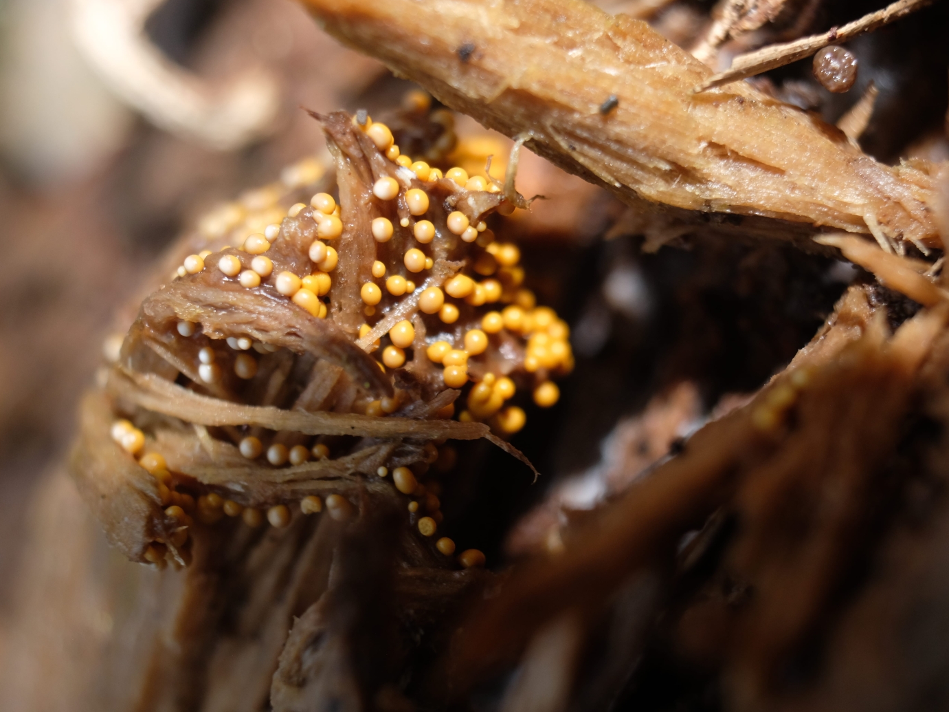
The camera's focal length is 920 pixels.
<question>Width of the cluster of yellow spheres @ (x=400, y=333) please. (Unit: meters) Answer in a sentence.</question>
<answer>The cluster of yellow spheres @ (x=400, y=333) is roughly 0.015 m across.</answer>
